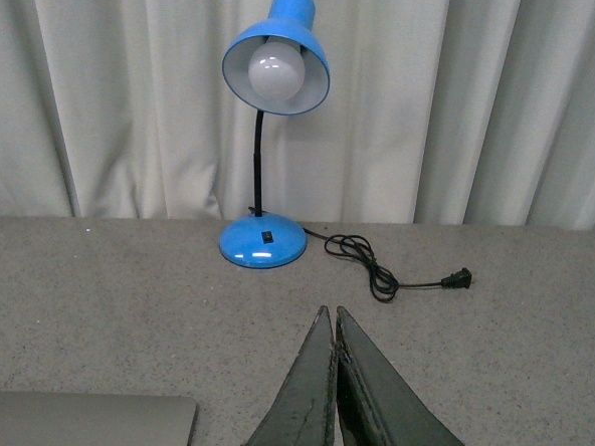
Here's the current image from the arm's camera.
estimated depth of the blue lamp at [262, 243] - 59 cm.
pixel [512, 123] range from camera - 64 cm.
nearest pick (pixel [542, 412], pixel [403, 110]) - Pixel [542, 412].
measured depth of pixel [464, 310] - 51 cm.
estimated 3D distance, the blue lamp at [262, 243] to pixel [301, 90] - 24 cm.
3D distance between pixel [403, 110] and pixel [512, 123] - 18 cm.
pixel [88, 353] observed depth - 44 cm.
